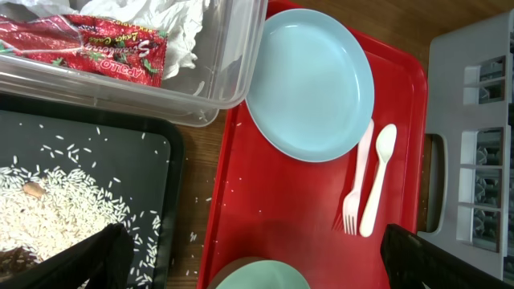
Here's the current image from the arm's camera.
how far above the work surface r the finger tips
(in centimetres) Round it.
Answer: 19
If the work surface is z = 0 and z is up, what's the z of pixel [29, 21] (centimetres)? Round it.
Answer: 3
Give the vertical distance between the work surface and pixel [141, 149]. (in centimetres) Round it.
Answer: 0
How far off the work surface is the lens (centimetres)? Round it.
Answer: 28
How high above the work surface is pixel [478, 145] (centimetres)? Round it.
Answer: 7
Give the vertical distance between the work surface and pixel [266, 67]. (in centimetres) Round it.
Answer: 0
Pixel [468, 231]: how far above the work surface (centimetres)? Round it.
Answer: 6
